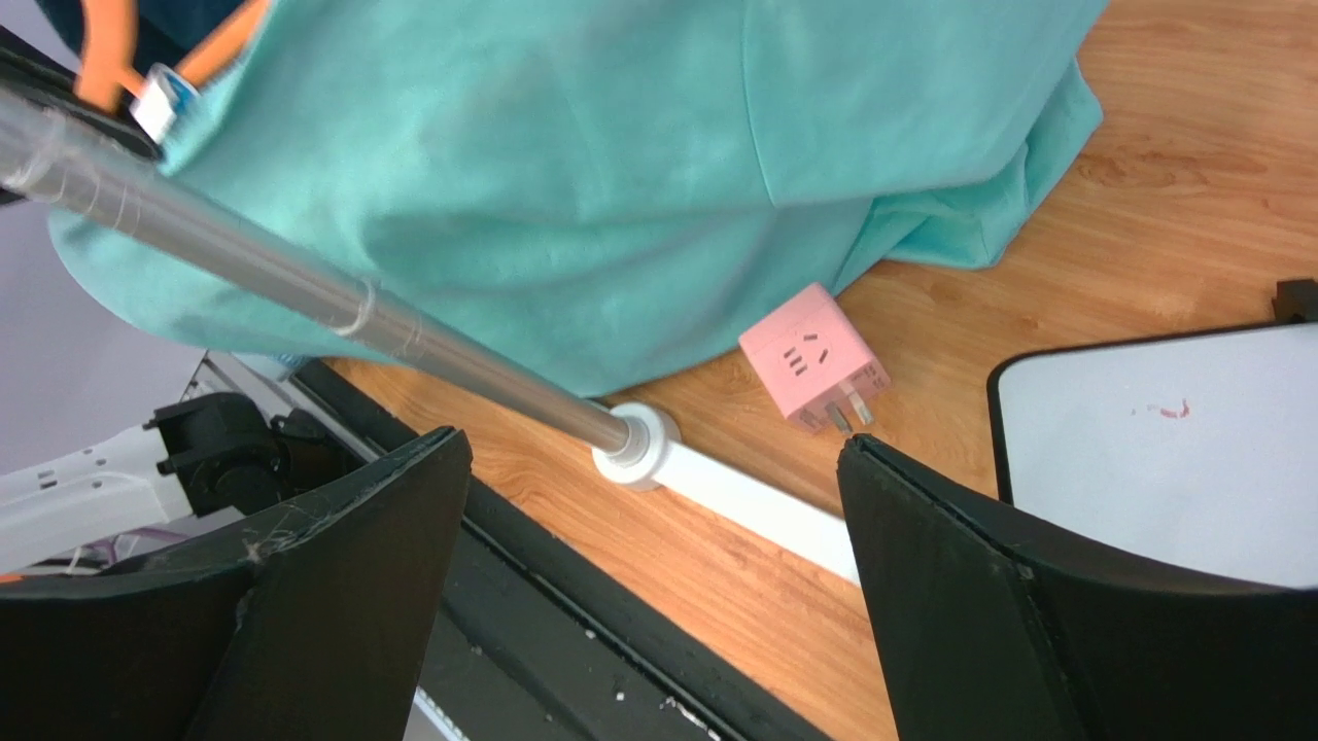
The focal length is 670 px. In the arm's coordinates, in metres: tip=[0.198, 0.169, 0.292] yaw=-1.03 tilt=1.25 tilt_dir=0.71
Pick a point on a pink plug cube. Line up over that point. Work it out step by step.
Pink plug cube: at (817, 366)
Spot straight below the gripper: (871, 534)
Offset right in the image: about -0.010 m
Offset up in the image: about 0.086 m
Image right, in the arm's axes = (cos(yaw), sin(yaw)) = (cos(-1.03), sin(-1.03)) = (0.515, -0.857)
Image up, in the arm's axes = (-sin(yaw), cos(yaw)) = (0.857, 0.515)
Move = offset right * image right + offset up * image up = -0.010 * (0.515, -0.857) + 0.086 * (0.857, 0.515) = (0.069, 0.053) m
New position = tip + move = (0.198, 0.169) + (0.069, 0.053) = (0.267, 0.222) m
Distance to move = sqrt(0.069^2 + 0.053^2) = 0.087 m
Lined up before moving (within 0.02 m)? 0.087 >= 0.02, so no
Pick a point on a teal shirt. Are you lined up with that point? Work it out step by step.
Teal shirt: at (592, 168)
Spot straight below the gripper: (871, 534)
Offset right in the image: about -0.062 m
Offset up in the image: about 0.136 m
Image right, in the arm's axes = (cos(yaw), sin(yaw)) = (cos(-1.03), sin(-1.03)) = (0.515, -0.857)
Image up, in the arm's axes = (-sin(yaw), cos(yaw)) = (0.857, 0.515)
Move = offset right * image right + offset up * image up = -0.062 * (0.515, -0.857) + 0.136 * (0.857, 0.515) = (0.085, 0.123) m
New position = tip + move = (0.198, 0.169) + (0.085, 0.123) = (0.283, 0.292) m
Distance to move = sqrt(0.085^2 + 0.123^2) = 0.150 m
Lined up (within 0.02 m)? 0.150 >= 0.02, so no
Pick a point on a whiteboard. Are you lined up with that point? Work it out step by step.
Whiteboard: at (1155, 433)
Spot straight below the gripper: (871, 534)
Offset right in the image: about 0.134 m
Offset up in the image: about 0.031 m
Image right, in the arm's axes = (cos(yaw), sin(yaw)) = (cos(-1.03), sin(-1.03)) = (0.515, -0.857)
Image up, in the arm's axes = (-sin(yaw), cos(yaw)) = (0.857, 0.515)
Move = offset right * image right + offset up * image up = 0.134 * (0.515, -0.857) + 0.031 * (0.857, 0.515) = (0.096, -0.099) m
New position = tip + move = (0.198, 0.169) + (0.096, -0.099) = (0.294, 0.070) m
Distance to move = sqrt(0.096^2 + (-0.099)^2) = 0.138 m
Lined up (within 0.02 m)? 0.138 >= 0.02, so no
